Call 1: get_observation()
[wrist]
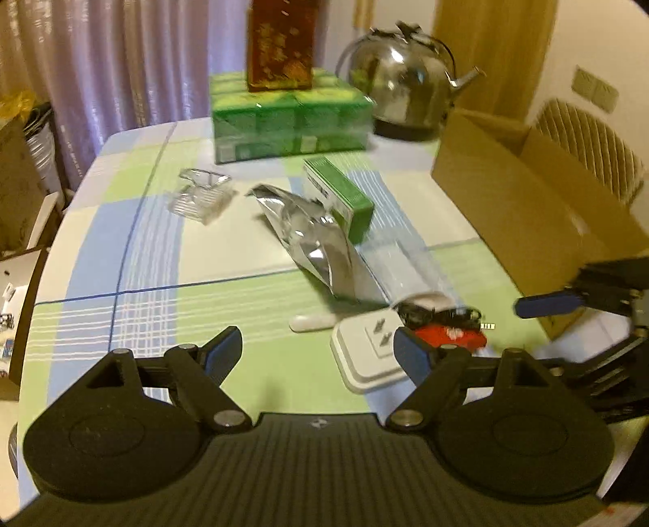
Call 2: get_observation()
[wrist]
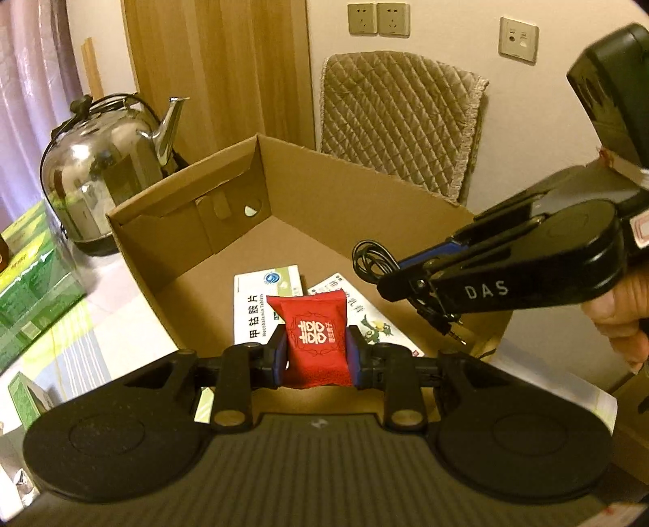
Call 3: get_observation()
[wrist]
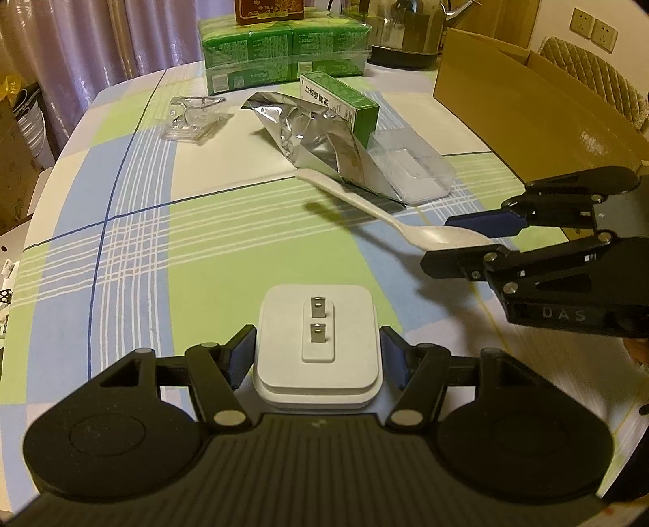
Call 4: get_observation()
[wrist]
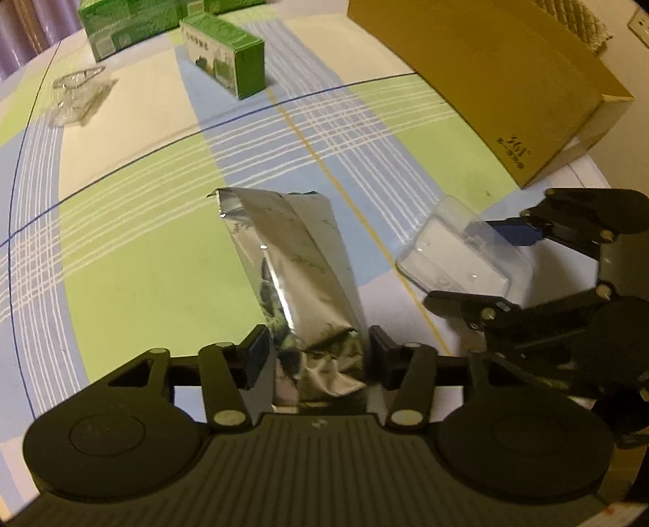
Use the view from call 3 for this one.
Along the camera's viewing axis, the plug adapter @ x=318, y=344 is 13.0 cm out.
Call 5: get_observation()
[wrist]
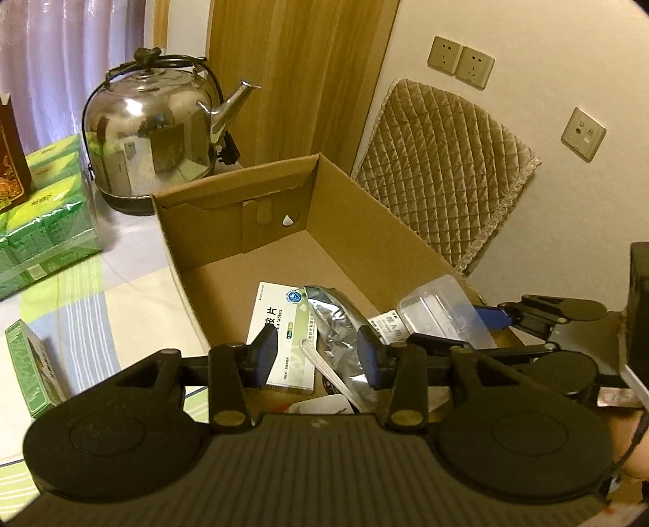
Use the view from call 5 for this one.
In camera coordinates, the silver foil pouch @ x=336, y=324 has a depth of 30.1 cm.
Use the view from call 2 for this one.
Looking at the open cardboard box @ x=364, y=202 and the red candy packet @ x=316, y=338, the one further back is the open cardboard box.
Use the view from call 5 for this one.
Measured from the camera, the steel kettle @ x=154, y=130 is 36.2 cm away.
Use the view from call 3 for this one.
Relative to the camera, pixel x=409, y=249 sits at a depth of 23.4 cm.
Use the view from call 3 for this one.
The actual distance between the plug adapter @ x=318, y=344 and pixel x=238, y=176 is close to 20.8 cm.
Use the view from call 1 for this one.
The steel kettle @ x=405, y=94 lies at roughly 52.0 cm from the camera.
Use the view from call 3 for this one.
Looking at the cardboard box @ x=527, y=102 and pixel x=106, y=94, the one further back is pixel x=106, y=94.
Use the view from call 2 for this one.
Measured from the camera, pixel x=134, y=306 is 33.1 cm away.
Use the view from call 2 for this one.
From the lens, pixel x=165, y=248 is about 32.9 cm away.
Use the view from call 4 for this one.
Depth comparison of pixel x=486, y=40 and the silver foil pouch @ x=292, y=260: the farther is pixel x=486, y=40.
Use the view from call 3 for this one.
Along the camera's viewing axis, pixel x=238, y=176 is 28.1 cm out.
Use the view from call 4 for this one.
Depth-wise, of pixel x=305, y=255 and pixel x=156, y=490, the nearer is pixel x=156, y=490.
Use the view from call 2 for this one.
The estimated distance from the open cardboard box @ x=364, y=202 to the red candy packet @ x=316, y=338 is 18.7 cm.
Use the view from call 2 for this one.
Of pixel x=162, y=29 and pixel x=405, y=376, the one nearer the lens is pixel x=405, y=376.
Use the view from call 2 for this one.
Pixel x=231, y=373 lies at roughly 8.2 cm from the camera.
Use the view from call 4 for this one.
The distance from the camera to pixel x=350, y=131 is 23.9 cm.
